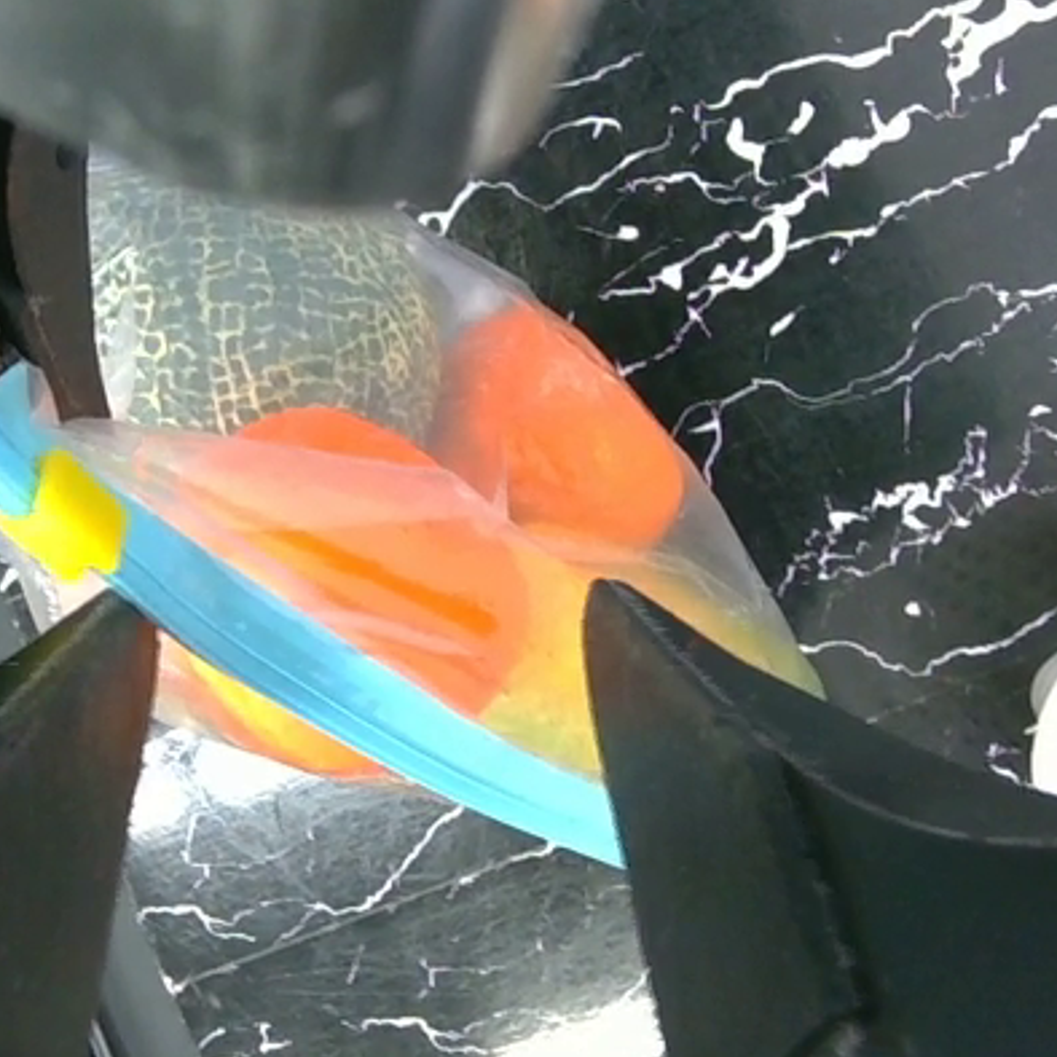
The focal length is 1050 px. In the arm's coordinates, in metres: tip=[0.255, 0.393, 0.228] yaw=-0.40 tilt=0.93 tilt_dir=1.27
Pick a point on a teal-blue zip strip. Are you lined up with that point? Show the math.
Teal-blue zip strip: at (274, 650)
Where the gripper would land if it went straight down: (389, 590)
Gap right in the picture ≈ -0.013 m
Gap up in the picture ≈ -0.007 m
Picture right, in the arm's axes = (cos(yaw), sin(yaw)) = (cos(-0.40), sin(-0.40)) = (0.921, -0.389)
Picture up, in the arm's axes = (-sin(yaw), cos(yaw)) = (0.389, 0.921)
Move = gap right · picture right + gap up · picture up = -0.013 · (0.921, -0.389) + (-0.007) · (0.389, 0.921) = (-0.015, -0.001) m
Target = tip + move = (0.255, 0.393) + (-0.015, -0.001) = (0.240, 0.392) m
Distance to move = √((-0.015)² + (-0.001)²) = 0.015 m
Lined up (within 0.02 m)? 0.015 < 0.02, so yes
